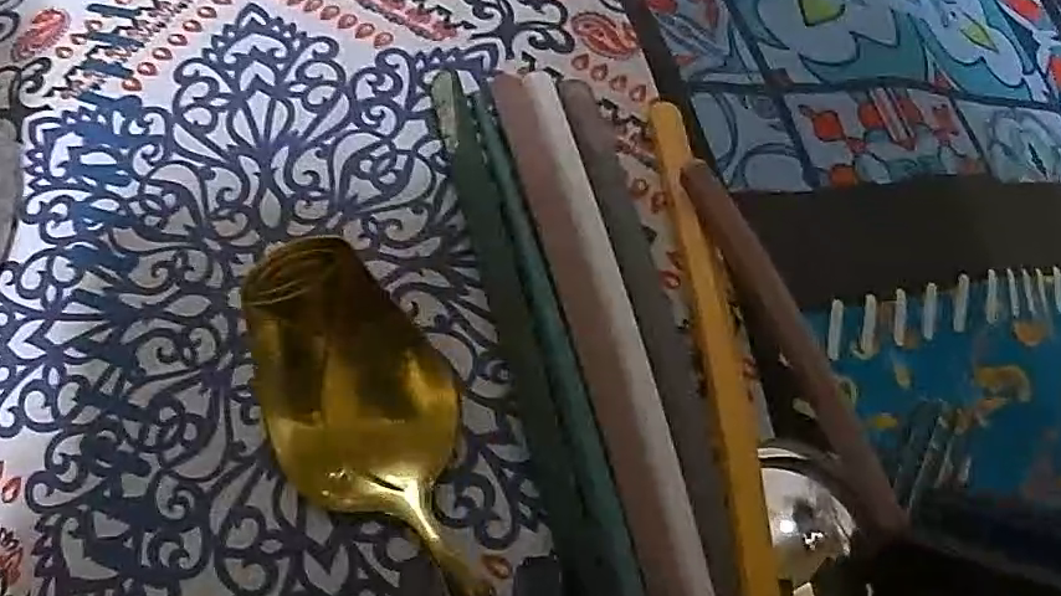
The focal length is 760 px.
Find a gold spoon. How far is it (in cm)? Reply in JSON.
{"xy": [358, 404], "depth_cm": 12.6}
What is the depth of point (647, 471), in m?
0.14
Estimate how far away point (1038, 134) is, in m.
0.19
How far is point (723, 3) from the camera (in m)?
0.18
